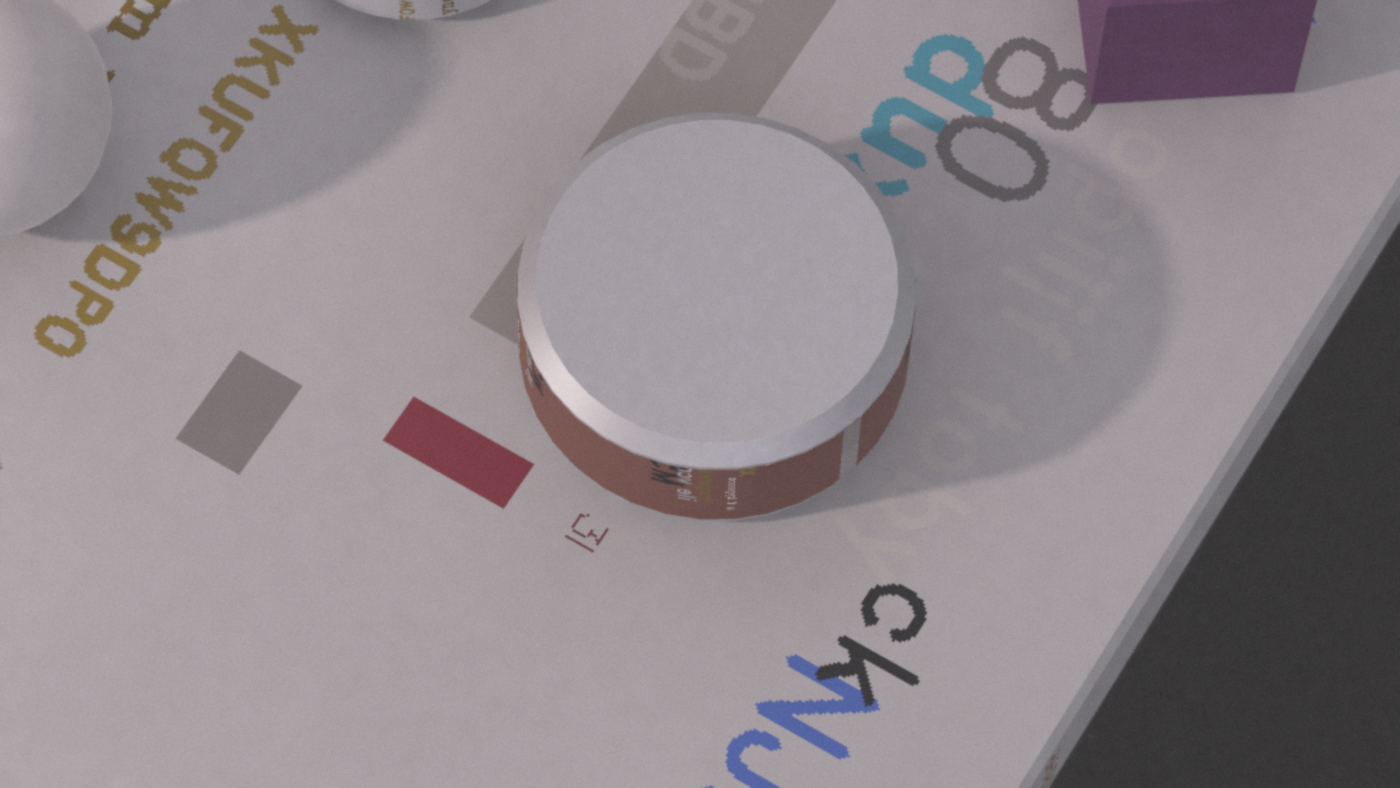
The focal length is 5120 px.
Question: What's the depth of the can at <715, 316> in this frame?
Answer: about 1084 mm

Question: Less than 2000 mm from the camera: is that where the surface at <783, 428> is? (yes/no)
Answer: yes

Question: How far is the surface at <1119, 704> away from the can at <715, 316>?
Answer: about 776 mm

